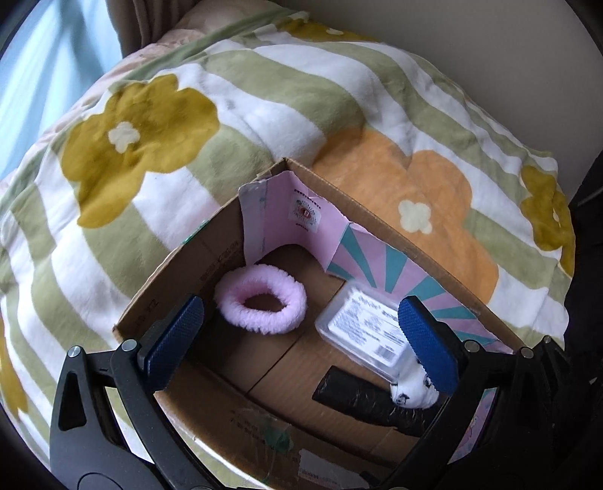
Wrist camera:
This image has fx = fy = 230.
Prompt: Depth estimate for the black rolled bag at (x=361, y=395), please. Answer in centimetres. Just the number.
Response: 16.1

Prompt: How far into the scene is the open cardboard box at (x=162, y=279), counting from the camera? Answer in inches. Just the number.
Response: 4.9

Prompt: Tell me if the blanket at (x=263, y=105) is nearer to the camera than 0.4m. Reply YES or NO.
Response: YES

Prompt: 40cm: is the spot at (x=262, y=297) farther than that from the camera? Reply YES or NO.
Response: NO

